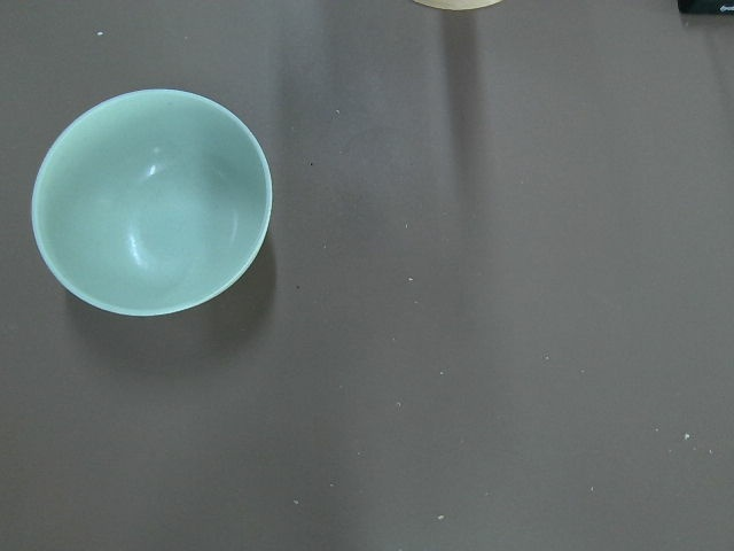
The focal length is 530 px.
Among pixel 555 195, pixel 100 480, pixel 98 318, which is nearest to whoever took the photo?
pixel 100 480

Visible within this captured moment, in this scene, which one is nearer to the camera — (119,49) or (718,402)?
(718,402)

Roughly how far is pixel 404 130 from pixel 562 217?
12.6 cm

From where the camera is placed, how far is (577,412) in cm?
34.1

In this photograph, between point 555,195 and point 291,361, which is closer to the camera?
point 291,361

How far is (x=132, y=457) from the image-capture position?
32.6 centimetres

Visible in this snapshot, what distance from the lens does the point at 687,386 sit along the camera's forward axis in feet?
1.14

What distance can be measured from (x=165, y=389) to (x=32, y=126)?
0.21 meters

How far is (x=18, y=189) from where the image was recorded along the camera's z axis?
36.0 centimetres

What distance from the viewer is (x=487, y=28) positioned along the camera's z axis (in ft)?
1.30

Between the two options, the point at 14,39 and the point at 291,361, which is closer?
the point at 291,361

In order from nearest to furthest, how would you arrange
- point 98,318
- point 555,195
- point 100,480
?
point 100,480 → point 98,318 → point 555,195

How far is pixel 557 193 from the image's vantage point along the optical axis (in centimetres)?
37.1

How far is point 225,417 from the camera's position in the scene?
0.33 meters

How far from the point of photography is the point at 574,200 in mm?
370

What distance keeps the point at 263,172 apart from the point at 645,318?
266mm

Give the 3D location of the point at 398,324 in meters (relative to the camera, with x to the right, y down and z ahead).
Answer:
(0.020, 0.033, 0.348)

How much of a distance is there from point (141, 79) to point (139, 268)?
0.14 metres

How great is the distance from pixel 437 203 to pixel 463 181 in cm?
2.5

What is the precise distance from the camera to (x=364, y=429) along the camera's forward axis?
33.4 cm

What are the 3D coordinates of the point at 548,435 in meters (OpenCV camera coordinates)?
(0.115, 0.103, 0.337)

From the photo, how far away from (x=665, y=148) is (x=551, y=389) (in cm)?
19.4

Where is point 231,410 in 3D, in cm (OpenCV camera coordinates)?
(-8.6, 8.6, 33.4)
